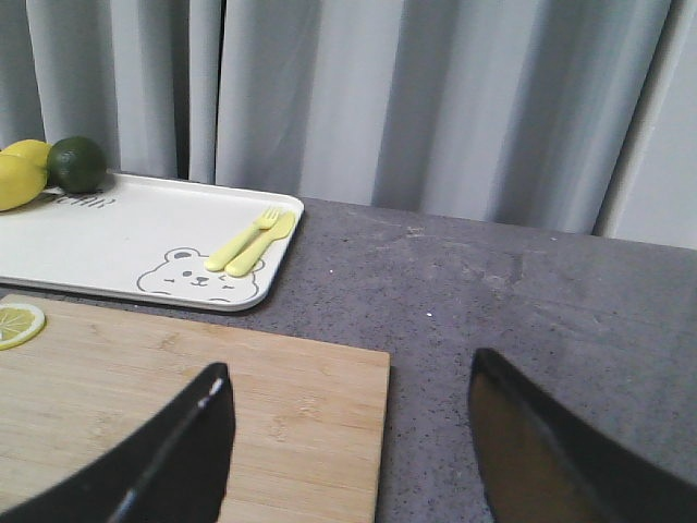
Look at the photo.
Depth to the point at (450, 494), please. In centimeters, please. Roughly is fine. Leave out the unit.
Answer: 34
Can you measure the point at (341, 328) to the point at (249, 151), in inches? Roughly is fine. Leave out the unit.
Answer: 14
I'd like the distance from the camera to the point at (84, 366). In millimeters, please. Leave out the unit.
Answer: 389
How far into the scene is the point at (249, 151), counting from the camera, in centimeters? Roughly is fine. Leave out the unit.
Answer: 75
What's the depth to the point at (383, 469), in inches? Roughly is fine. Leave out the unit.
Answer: 14
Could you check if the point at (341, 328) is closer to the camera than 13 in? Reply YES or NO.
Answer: NO
